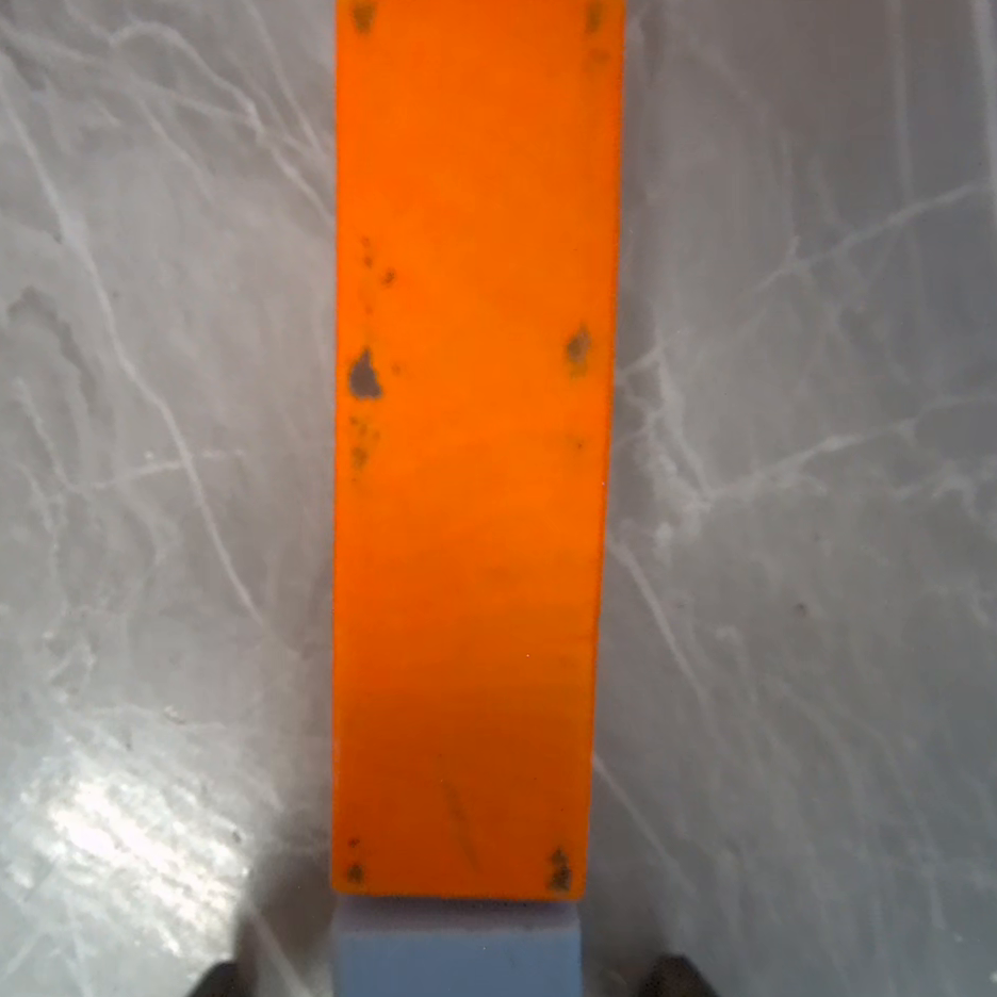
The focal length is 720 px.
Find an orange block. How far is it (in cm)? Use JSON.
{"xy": [478, 74], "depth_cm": 7.0}
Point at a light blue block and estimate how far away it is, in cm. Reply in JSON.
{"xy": [457, 979], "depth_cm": 8.3}
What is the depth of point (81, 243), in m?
0.086
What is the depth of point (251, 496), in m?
0.090
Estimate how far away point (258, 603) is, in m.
0.091
